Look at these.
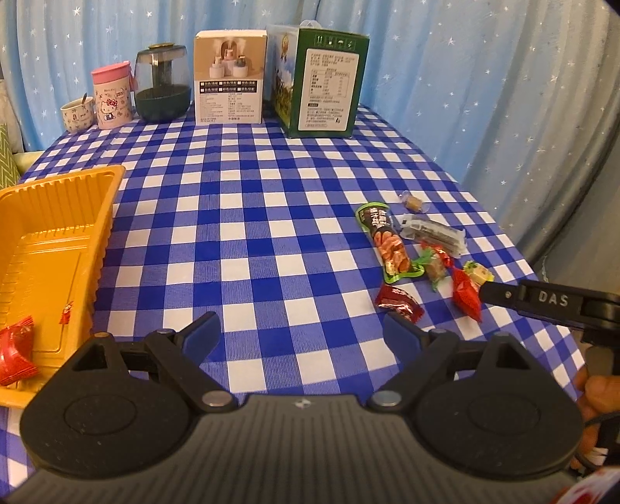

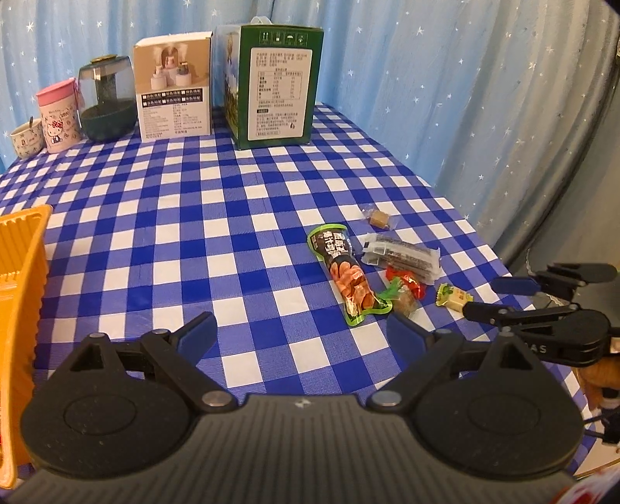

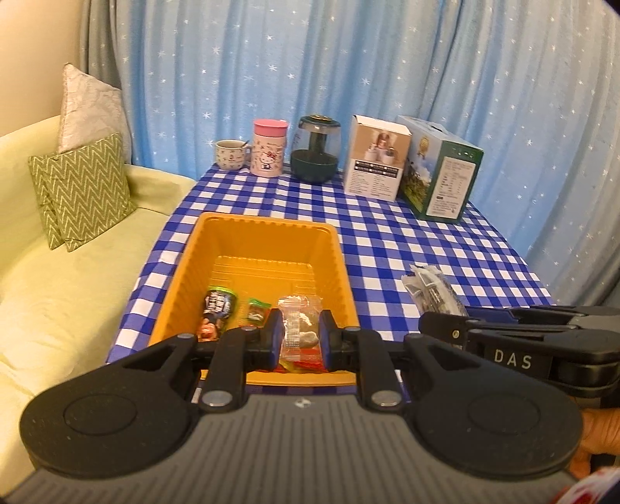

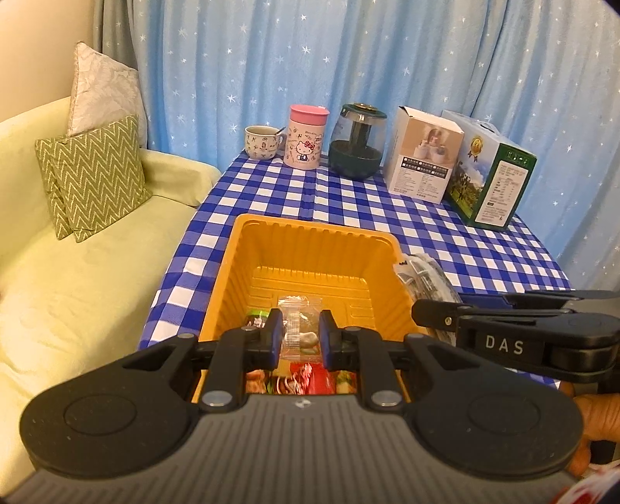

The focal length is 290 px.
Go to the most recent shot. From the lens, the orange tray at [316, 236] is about 38 centimetres away.
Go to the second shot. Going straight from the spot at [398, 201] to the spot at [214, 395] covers 39 centimetres.
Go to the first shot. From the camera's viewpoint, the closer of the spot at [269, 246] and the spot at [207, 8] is the spot at [269, 246].
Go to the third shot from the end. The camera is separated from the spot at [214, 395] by 6 centimetres.
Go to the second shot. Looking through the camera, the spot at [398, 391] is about 6 centimetres away.
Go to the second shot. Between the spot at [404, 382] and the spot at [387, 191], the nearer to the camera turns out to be the spot at [404, 382].
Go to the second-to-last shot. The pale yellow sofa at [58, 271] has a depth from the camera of 76 centimetres.
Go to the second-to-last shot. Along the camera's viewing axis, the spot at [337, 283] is 37 centimetres out.
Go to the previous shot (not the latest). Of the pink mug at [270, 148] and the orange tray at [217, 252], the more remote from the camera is the pink mug.
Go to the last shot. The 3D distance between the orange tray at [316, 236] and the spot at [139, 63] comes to 119 centimetres.
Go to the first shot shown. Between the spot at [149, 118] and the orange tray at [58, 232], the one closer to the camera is the orange tray at [58, 232].
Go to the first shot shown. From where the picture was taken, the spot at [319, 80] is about 44 centimetres away.
